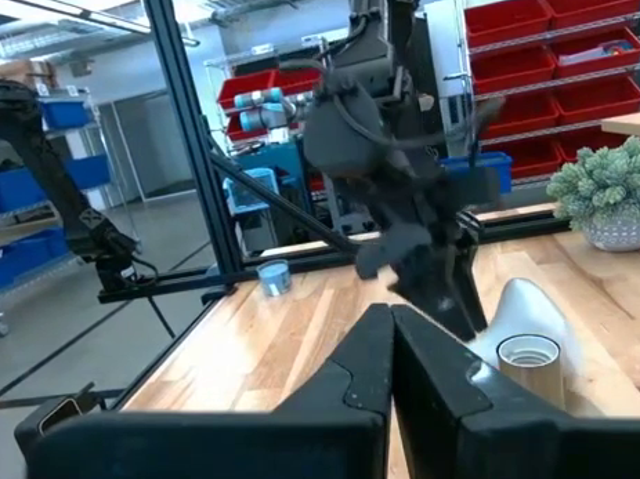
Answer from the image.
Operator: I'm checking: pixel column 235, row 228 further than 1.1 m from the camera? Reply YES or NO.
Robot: NO
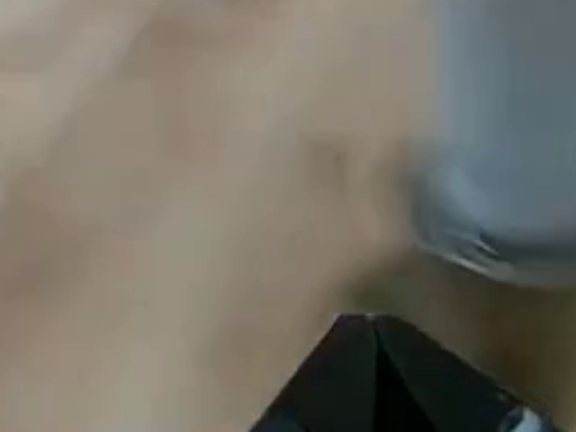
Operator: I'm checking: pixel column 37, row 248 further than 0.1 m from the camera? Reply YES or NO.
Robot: YES
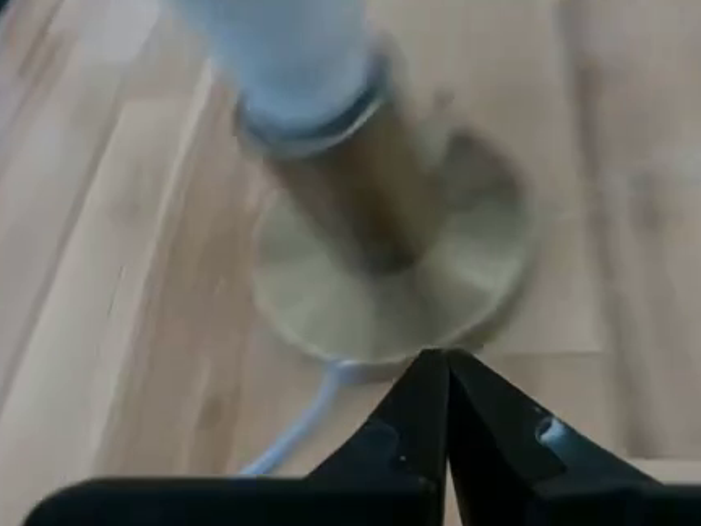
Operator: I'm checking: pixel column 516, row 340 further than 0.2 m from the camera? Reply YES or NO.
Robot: NO
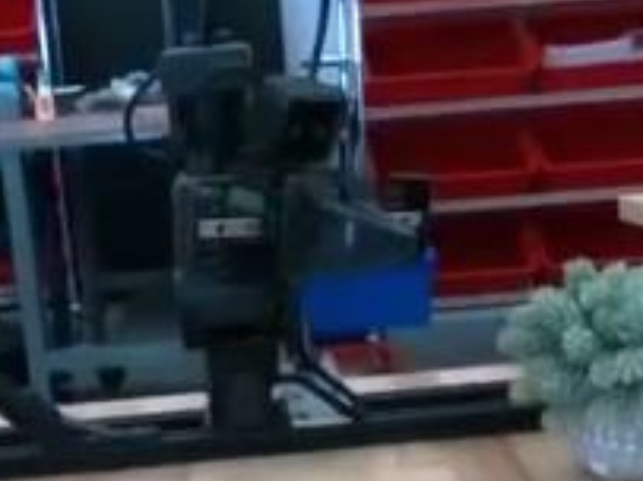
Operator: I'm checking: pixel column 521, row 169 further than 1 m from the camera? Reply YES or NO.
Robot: YES
